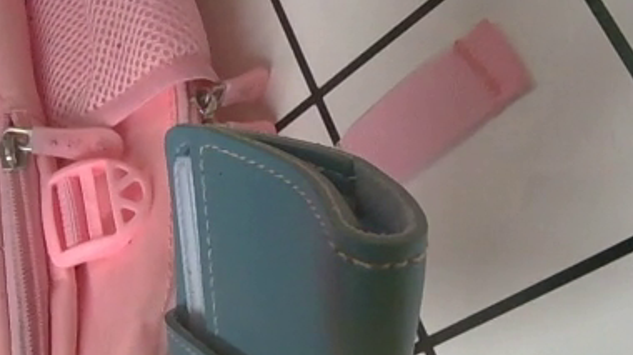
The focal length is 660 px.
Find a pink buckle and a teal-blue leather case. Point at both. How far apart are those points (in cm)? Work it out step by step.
Pink buckle: pixel (99, 199), depth ≈ 22.5 cm
Teal-blue leather case: pixel (299, 240), depth ≈ 9.4 cm
Gap in the image plane ≈ 8.1 cm
Depth gap = 22.5 − 9.4 = 13.1 cm
Distance = √(gap in the image plane² + depth gap²) = √(8.1² + 13.1²) = 15.4 cm
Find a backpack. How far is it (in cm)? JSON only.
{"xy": [17, 45], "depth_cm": 24.6}
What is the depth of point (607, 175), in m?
0.189
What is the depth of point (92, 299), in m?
0.225
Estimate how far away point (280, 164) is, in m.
0.096
